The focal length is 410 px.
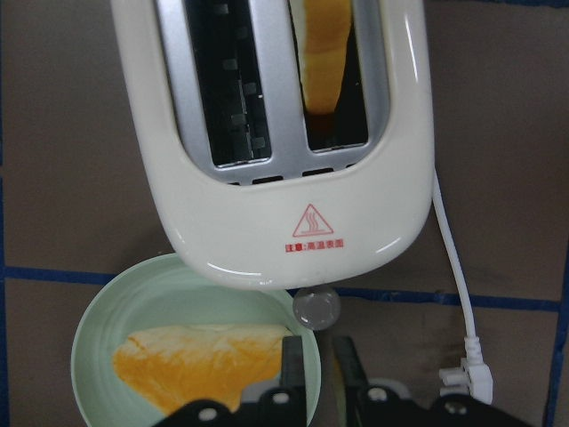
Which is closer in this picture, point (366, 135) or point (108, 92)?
point (366, 135)

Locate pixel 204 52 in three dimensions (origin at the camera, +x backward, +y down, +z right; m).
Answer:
(-0.191, -0.074, -0.038)

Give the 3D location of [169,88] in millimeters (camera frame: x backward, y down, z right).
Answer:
(-177, -54, -50)

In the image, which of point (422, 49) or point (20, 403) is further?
point (20, 403)

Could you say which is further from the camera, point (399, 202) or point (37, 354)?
point (37, 354)

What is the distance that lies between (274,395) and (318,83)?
0.345ft

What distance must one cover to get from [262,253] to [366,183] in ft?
0.177

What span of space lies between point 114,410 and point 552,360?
1.219 ft

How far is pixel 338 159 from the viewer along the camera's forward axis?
179 mm

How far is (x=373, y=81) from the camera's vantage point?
17.4 centimetres

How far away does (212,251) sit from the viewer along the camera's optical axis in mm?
182

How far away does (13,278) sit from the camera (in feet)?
1.129

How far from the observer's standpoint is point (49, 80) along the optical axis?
0.325 metres

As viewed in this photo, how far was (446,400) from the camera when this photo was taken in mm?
108

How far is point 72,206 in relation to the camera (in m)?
0.337

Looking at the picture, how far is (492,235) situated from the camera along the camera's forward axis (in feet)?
1.105

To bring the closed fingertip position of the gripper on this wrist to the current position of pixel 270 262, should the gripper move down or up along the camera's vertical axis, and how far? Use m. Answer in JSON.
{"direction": "up", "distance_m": 0.036}

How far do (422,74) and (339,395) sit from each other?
12.9 cm

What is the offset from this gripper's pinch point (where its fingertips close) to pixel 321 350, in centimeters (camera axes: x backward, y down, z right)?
(-19.0, 5.8, 1.8)

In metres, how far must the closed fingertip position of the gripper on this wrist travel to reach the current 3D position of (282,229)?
0.056

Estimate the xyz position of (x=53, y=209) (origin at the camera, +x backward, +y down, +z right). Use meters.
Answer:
(-0.337, -0.003, -0.190)

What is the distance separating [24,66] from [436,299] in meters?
0.381

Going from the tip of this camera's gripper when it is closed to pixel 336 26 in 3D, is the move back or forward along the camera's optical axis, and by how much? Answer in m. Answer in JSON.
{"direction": "back", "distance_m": 0.042}

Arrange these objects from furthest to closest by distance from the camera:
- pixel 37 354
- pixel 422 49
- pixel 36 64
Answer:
pixel 37 354
pixel 36 64
pixel 422 49

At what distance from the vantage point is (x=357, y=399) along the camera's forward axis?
0.113 meters

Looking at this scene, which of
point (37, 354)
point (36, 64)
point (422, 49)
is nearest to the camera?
point (422, 49)

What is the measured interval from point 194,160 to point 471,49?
0.833 ft
